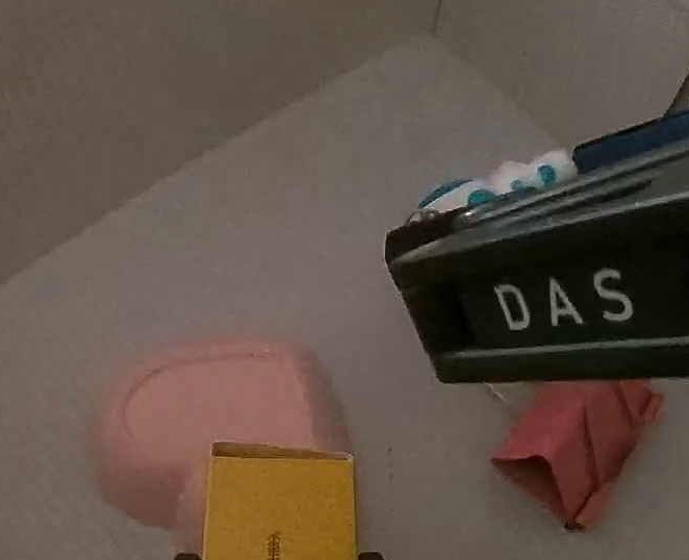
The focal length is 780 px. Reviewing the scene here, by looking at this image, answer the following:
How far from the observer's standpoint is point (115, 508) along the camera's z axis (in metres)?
0.193

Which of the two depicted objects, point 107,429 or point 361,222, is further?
point 361,222

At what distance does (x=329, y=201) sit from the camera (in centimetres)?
24.9

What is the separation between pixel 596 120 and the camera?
250 millimetres

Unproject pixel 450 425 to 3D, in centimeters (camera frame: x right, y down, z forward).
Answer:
(3.0, 4.0, 21.5)

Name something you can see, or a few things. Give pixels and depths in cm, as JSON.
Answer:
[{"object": "pink case", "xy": [180, 410], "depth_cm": 18.9}]

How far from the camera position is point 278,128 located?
0.262 m

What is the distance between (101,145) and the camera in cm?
21.7

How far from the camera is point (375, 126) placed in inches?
10.52

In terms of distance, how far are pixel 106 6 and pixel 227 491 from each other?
0.127 meters

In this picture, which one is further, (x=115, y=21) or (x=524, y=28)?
(x=524, y=28)

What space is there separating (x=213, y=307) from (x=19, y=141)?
0.245 ft

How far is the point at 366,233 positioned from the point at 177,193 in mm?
62

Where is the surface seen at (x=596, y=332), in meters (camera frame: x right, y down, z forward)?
(0.031, 0.006, 0.092)

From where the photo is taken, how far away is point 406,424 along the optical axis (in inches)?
8.44

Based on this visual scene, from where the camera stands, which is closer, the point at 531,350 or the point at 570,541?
the point at 531,350

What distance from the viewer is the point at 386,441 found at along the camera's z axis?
0.693ft

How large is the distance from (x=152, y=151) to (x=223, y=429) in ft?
0.318
